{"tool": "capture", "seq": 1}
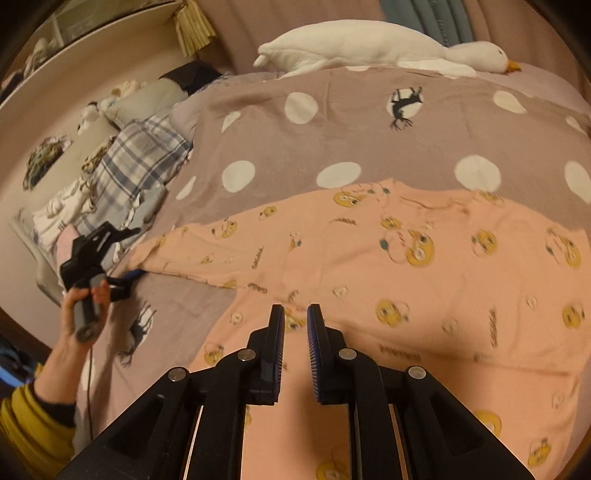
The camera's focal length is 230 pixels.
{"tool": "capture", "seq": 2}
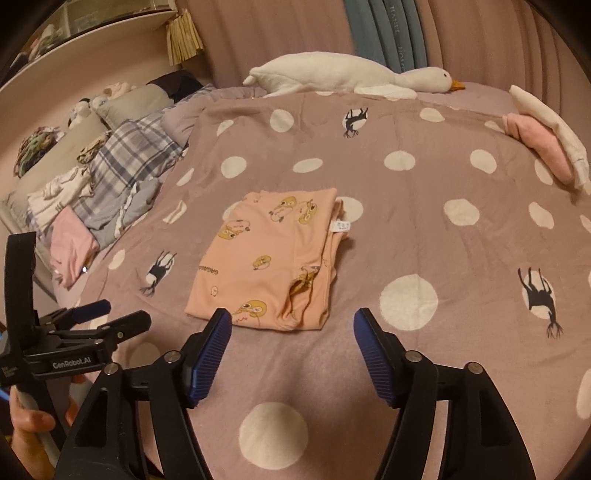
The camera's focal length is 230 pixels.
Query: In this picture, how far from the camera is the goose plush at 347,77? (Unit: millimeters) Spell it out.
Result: five hundred forty-three millimetres
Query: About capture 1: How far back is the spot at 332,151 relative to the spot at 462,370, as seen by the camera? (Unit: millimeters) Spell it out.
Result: two hundred forty millimetres
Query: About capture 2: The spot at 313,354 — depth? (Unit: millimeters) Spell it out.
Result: two hundred twelve millimetres
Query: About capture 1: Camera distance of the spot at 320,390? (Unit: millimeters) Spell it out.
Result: sixty-five millimetres
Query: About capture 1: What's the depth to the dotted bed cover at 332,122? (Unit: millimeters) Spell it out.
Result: three hundred sixty millimetres
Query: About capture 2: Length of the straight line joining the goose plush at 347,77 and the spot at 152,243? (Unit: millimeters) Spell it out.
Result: seven hundred twenty-six millimetres
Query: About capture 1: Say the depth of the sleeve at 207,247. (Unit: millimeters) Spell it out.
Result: three hundred twenty-seven millimetres
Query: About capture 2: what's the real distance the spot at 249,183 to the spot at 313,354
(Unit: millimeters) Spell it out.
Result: four hundred eight millimetres
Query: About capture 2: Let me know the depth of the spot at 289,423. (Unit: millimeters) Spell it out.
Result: one hundred sixty-seven millimetres
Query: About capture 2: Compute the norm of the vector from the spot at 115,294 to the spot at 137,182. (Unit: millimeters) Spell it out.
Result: five hundred fifteen millimetres
